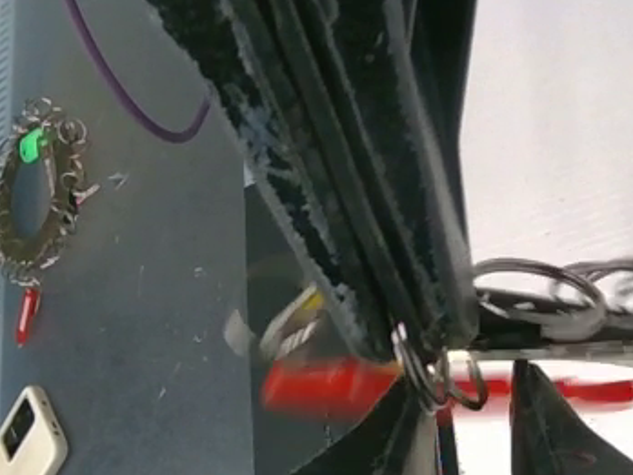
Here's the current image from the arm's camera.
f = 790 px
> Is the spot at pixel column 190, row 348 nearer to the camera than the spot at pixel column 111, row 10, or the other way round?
The spot at pixel column 190, row 348 is nearer the lens.
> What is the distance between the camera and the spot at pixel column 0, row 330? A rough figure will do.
Roughly 31 in from the viewpoint.
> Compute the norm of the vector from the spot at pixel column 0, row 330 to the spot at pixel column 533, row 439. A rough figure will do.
~30 in
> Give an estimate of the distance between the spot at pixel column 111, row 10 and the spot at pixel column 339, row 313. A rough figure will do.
Around 27 in, point to point.
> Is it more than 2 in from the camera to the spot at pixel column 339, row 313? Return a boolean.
True
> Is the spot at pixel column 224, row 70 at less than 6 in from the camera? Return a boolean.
True
